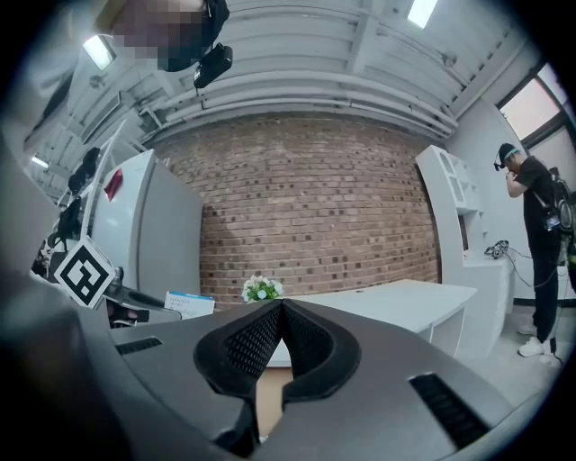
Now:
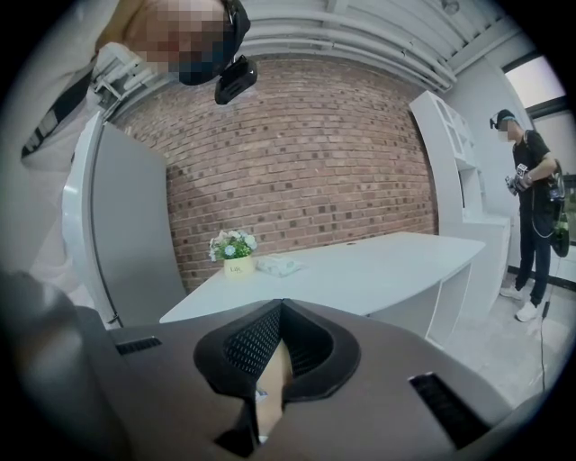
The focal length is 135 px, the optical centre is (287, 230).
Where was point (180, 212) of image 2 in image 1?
[210, 248]
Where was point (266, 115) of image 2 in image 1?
[293, 174]
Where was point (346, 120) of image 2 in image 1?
[359, 179]
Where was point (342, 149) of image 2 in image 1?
[355, 207]
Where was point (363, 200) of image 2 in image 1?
[371, 251]
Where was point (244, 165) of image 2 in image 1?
[272, 216]
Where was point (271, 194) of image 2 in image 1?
[292, 243]
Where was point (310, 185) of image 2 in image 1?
[327, 239]
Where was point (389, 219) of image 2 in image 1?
[394, 268]
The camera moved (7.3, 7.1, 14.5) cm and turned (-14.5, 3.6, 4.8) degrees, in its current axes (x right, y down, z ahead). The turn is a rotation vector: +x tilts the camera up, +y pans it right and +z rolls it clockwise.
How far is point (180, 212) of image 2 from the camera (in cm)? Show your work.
Same point in image 1: (210, 248)
Lens distortion: too large to triangulate
Estimated depth ~ 75.0 cm
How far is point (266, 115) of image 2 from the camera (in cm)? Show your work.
Same point in image 1: (293, 174)
Lens distortion: too large to triangulate
Estimated depth ~ 73.8 cm
